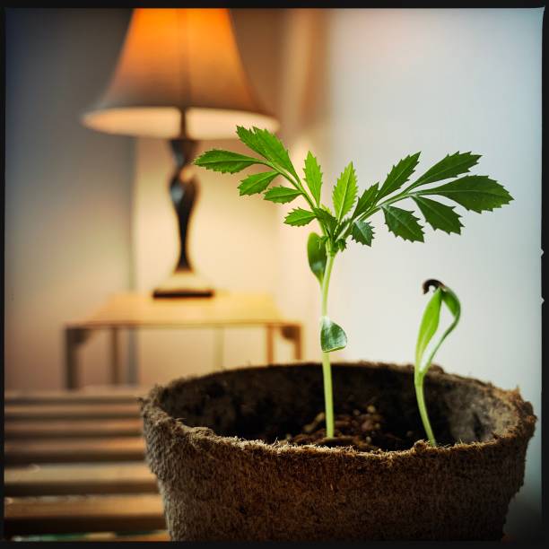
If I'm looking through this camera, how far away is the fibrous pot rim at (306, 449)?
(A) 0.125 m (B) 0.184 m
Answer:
B
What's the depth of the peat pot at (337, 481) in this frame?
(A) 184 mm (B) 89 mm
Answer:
A
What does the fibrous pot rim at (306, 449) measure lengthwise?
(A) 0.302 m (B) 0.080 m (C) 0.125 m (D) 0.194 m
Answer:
B
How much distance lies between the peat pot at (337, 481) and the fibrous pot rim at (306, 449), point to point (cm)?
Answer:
0.9 cm
